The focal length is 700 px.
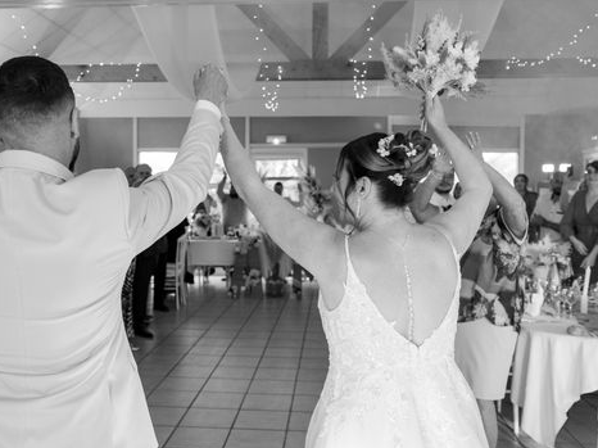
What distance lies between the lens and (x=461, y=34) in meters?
2.13

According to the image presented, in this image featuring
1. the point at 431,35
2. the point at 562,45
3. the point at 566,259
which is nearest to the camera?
the point at 431,35

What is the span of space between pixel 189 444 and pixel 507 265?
1940 millimetres

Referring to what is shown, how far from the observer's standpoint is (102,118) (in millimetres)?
12157

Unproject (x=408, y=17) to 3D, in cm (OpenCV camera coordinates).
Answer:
(103, -194, 657)

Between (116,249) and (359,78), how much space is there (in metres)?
9.04

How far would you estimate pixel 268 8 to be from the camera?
626cm

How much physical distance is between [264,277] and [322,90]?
3.92 m

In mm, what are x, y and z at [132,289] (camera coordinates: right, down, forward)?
(-1571, 618, 6548)

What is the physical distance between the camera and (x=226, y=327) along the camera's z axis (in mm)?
7073

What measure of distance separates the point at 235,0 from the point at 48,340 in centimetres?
409

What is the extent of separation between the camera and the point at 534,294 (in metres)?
4.00

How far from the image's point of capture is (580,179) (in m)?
8.14

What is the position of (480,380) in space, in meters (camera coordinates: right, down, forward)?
(0.90, 0.78, 3.52)

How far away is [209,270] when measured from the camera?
437 inches

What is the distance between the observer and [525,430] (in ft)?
11.8

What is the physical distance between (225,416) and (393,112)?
8195 mm

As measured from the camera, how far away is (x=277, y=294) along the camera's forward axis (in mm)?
9252

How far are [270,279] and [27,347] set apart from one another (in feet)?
26.5

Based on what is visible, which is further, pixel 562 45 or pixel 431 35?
pixel 562 45

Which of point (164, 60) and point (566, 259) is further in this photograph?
point (164, 60)

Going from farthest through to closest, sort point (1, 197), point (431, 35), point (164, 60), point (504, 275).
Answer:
1. point (164, 60)
2. point (504, 275)
3. point (431, 35)
4. point (1, 197)

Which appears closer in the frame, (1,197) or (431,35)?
(1,197)
